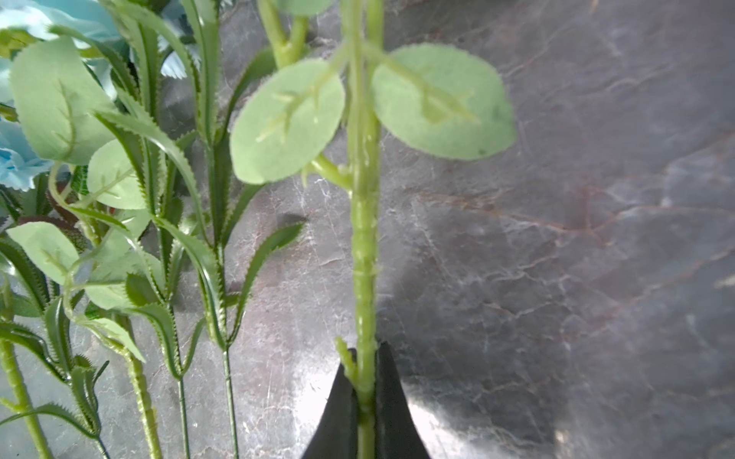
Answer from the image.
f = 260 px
the stem seen at (226, 352) lateral offset: left by 68 mm
distance camera to the stem seen at (226, 352): 128 mm
